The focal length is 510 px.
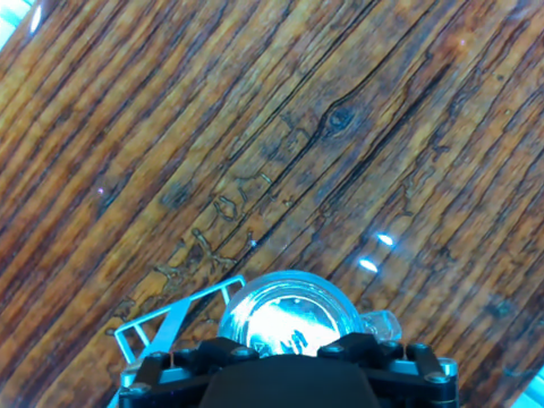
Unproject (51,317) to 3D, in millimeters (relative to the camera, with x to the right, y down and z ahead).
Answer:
(-213, 110, 504)

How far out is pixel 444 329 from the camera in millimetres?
513

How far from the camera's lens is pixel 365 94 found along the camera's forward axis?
491mm

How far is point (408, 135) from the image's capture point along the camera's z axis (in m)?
0.49

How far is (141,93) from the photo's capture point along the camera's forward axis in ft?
1.60

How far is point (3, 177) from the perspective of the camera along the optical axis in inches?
19.37

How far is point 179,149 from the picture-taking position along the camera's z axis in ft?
1.62

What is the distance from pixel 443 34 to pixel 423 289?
24.9 cm

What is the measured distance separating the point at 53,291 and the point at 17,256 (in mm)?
47

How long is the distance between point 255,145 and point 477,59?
0.23 m

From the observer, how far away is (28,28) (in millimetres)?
480

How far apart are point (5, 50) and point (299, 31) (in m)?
0.27

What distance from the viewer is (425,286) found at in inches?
20.04

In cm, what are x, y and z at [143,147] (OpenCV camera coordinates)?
(-12.2, -5.3, 49.2)

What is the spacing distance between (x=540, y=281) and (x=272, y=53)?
350 millimetres

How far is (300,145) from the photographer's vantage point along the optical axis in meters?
0.49

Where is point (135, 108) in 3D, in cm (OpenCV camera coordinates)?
(-12.8, -9.0, 48.9)

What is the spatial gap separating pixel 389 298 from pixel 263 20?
0.30 meters

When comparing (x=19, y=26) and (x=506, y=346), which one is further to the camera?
(x=506, y=346)
